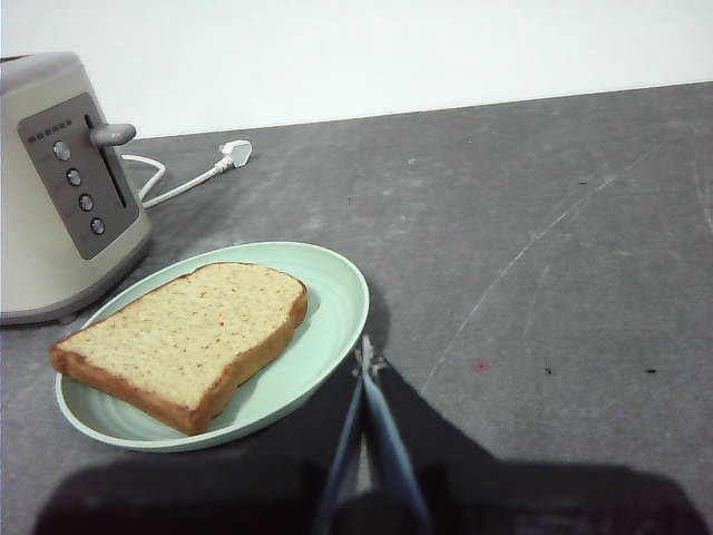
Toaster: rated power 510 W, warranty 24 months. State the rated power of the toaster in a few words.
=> 510 W
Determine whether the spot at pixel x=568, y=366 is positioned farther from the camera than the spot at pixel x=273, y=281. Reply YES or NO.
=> NO
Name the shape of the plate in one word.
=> Round
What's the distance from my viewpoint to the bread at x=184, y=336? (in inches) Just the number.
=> 12.4
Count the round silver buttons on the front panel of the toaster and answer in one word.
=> Four
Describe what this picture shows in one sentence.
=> A slice of bread rests on a pale green plate beside a beige toaster on a scratched dark grey surface, with a gripper in the foreground.
